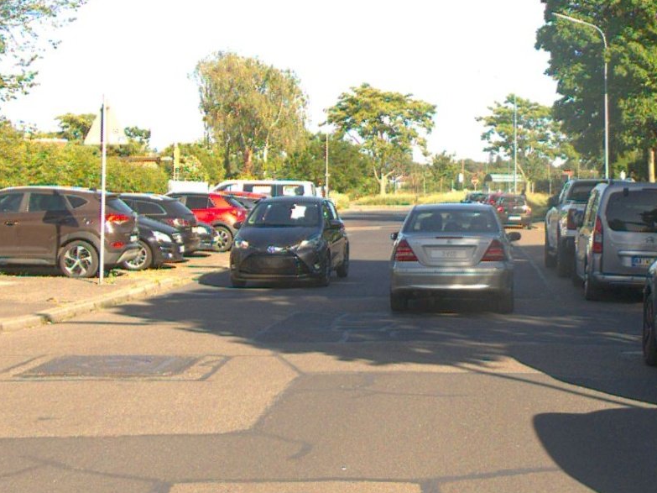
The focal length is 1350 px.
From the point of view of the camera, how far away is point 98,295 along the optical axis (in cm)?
2088

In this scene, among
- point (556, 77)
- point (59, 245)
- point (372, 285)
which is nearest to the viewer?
point (372, 285)

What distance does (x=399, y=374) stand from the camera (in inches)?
456

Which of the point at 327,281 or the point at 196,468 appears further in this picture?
the point at 327,281

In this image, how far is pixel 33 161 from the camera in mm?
38402

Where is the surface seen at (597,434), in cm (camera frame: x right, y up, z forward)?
(172, -114, 868)

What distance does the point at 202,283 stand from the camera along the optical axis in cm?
2481

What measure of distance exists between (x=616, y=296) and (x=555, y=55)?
43.9 metres

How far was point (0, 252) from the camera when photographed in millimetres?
25478

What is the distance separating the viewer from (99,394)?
10.6 m

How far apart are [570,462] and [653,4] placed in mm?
52734

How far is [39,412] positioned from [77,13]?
24.4m

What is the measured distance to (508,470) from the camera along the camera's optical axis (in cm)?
742

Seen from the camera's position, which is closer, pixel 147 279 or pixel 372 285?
pixel 372 285

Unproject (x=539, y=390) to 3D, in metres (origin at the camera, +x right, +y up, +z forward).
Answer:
(1.65, -1.07, 10.63)

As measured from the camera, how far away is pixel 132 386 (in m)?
11.2

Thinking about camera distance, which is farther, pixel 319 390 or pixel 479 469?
pixel 319 390

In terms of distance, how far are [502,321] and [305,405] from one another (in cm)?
743

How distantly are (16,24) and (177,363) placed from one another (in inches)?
870

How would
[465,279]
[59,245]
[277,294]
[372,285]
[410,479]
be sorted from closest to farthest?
[410,479]
[465,279]
[277,294]
[372,285]
[59,245]

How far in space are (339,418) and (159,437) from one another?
1.35m

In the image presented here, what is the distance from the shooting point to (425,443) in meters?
8.40

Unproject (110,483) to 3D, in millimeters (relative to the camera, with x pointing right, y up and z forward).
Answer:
(-1155, -1195, 7273)
